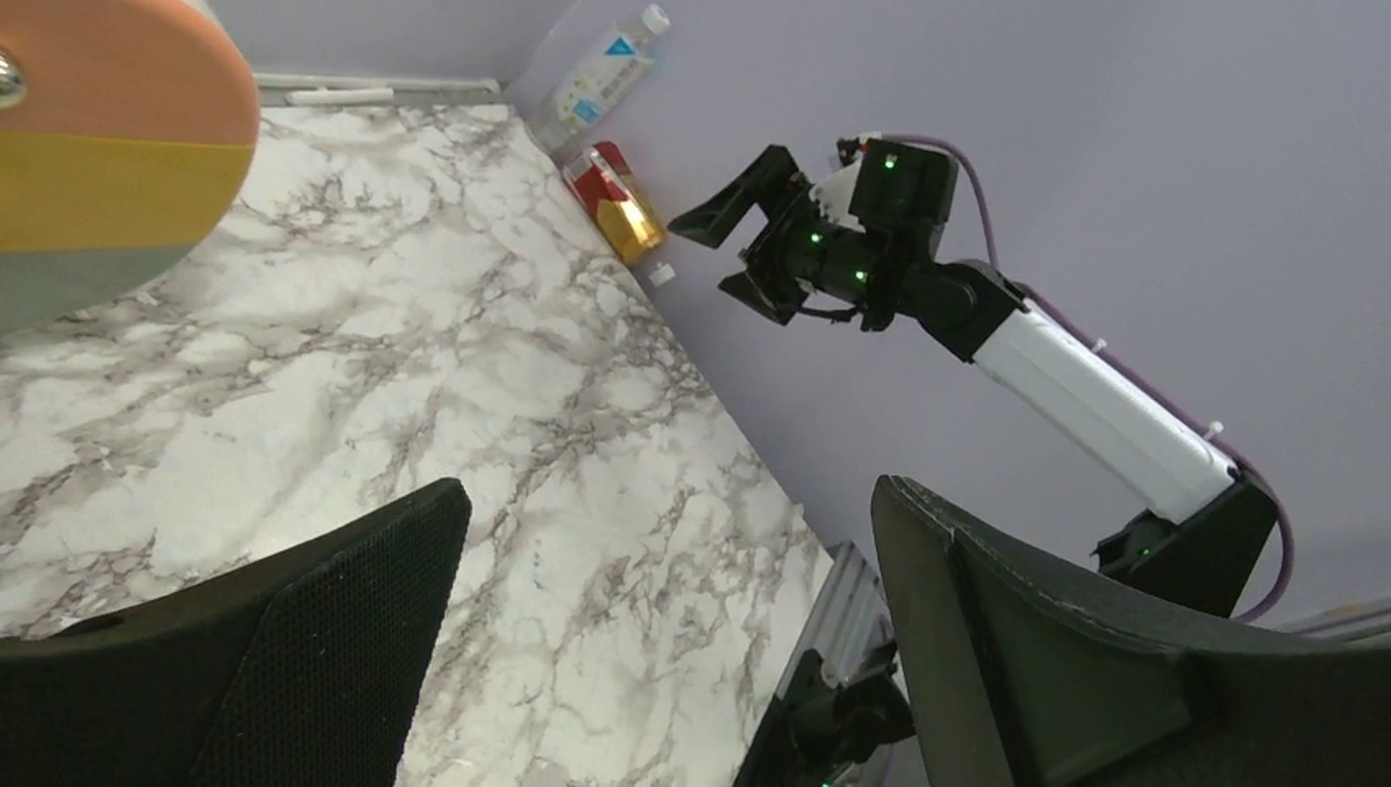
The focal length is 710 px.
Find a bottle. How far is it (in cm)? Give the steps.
Position in the image: (620, 58)
Endpoints: (584, 60), (622, 98)
Size in pixels = sqrt((622 - 584)^2 + (98 - 60)^2) = 54 px
Actual size ≈ 5.9 cm
Distance from the camera = focal length * actual size / size in pixels = 710 * 5.9 / 54 = 77.6 cm
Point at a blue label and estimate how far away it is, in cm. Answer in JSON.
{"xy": [586, 110], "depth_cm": 84.0}
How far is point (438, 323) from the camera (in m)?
0.62
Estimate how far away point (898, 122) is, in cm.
74.4
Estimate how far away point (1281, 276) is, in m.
0.66
